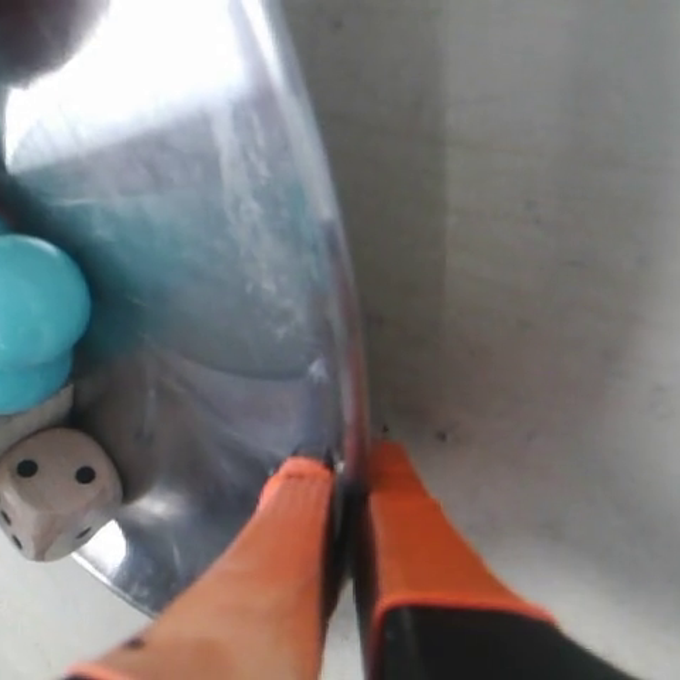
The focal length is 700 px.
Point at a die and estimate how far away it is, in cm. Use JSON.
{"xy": [54, 493], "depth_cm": 16.9}
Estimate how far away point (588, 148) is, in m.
0.10
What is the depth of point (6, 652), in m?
0.37
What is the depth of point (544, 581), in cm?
12.8
